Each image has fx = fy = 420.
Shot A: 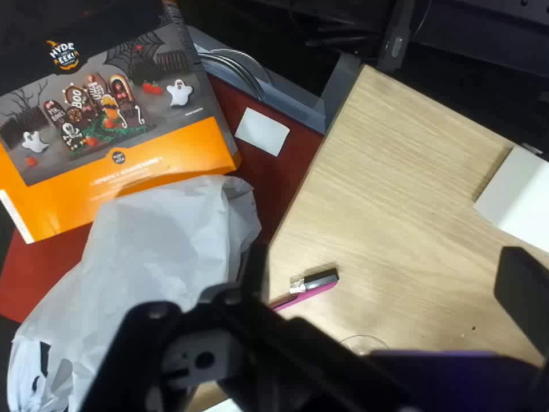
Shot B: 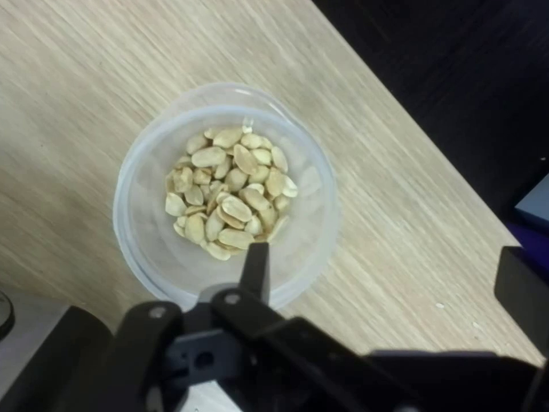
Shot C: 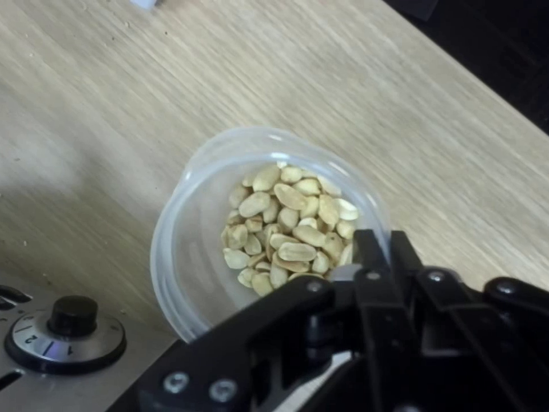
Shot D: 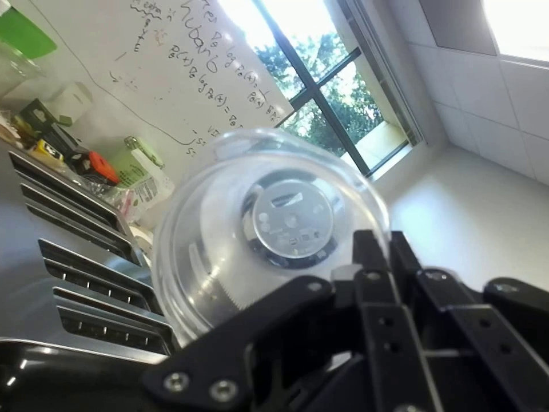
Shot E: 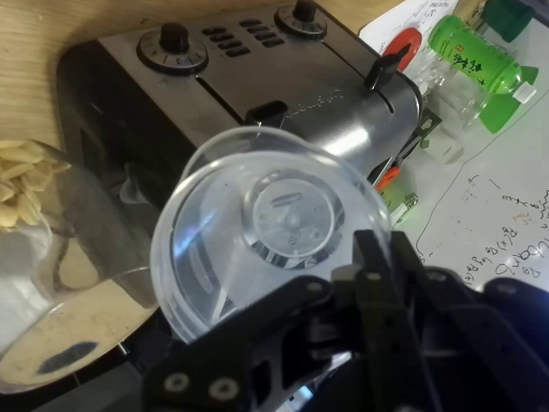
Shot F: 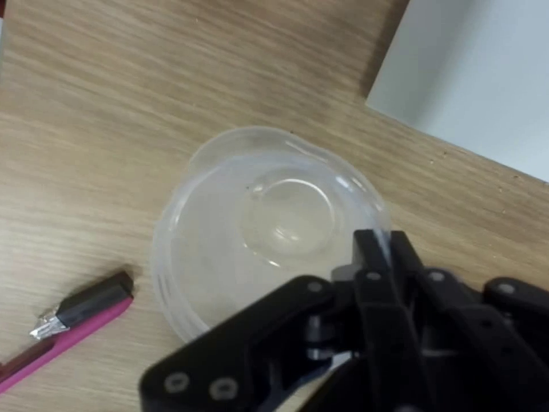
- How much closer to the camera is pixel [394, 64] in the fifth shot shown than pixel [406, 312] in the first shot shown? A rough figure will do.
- 15 cm
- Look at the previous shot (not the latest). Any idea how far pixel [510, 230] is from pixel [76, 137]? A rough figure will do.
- 108 cm
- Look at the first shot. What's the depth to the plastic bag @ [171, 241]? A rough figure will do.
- 58 cm
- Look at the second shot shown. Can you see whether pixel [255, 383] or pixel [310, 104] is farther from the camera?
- pixel [310, 104]
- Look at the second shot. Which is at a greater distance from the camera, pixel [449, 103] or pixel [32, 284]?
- pixel [449, 103]
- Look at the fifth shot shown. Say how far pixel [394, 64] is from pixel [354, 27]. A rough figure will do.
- 24 cm
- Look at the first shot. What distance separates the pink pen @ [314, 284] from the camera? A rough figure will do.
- 49 cm
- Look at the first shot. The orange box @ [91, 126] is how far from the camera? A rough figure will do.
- 63 cm
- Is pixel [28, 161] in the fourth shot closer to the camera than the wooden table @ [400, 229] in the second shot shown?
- no
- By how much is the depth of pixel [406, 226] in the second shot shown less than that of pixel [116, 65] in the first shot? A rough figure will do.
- 35 cm
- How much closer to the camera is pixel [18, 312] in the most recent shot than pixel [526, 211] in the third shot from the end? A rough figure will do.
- 318 cm
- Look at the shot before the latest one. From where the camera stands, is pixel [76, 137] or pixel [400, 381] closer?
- pixel [400, 381]
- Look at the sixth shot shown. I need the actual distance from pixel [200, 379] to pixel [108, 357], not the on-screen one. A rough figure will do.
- 22 cm
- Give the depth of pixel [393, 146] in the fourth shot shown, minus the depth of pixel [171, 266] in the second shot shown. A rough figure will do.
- 441 cm
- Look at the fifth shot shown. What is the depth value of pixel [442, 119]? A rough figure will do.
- 103 cm
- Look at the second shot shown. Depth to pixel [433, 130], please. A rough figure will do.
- 103 cm
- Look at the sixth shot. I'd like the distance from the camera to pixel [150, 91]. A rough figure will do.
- 22 cm
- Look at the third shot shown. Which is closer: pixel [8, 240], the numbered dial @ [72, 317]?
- the numbered dial @ [72, 317]
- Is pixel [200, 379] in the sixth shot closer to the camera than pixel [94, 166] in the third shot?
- yes
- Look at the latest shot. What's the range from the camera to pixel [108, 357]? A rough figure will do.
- 28 cm
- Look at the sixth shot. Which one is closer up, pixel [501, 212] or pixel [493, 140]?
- pixel [493, 140]
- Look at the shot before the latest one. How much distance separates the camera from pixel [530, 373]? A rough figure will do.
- 7 cm
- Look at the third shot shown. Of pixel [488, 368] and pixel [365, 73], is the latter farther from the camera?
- yes
